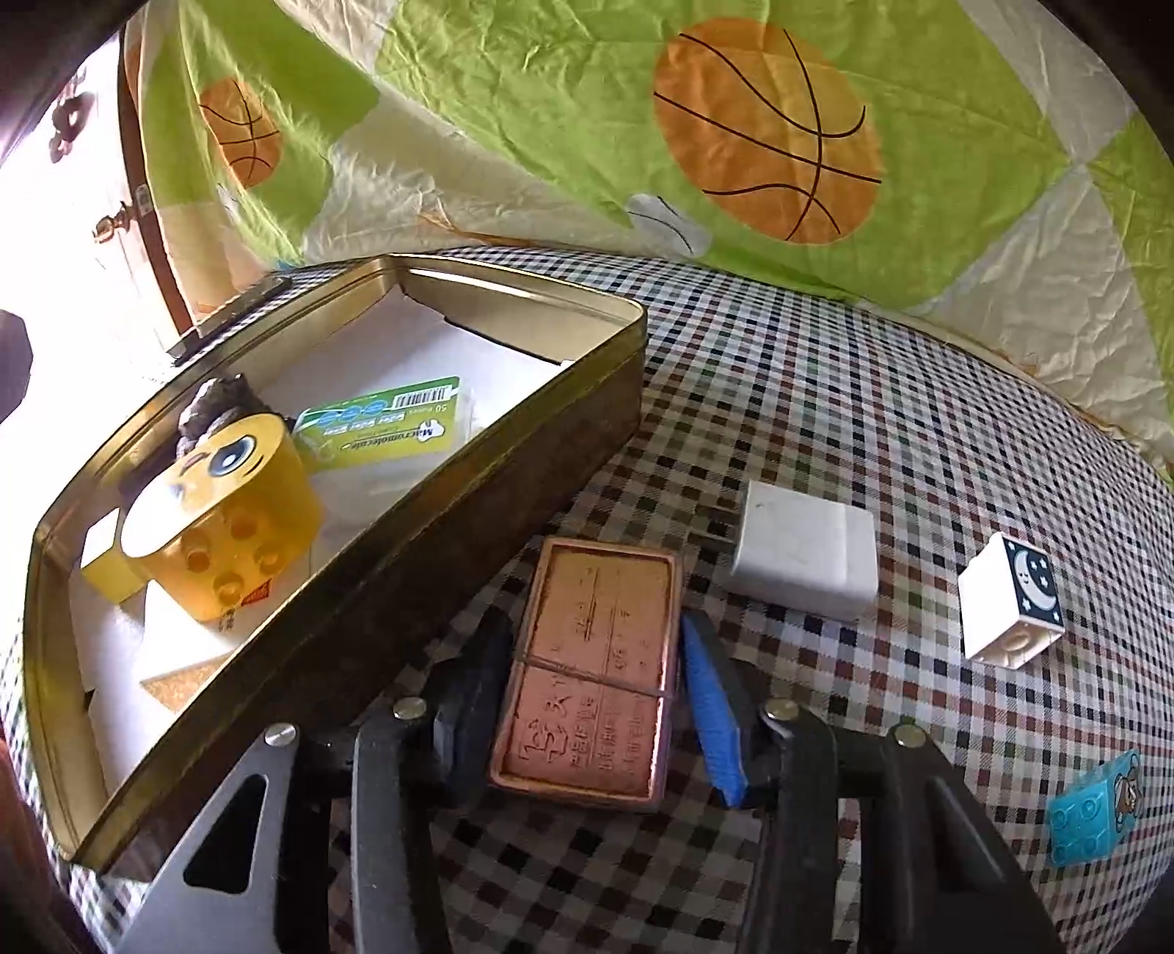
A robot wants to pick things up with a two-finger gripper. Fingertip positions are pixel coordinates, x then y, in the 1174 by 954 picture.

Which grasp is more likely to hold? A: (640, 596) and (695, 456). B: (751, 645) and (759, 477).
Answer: B

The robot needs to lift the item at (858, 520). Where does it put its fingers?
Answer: [[673, 517], [897, 650]]

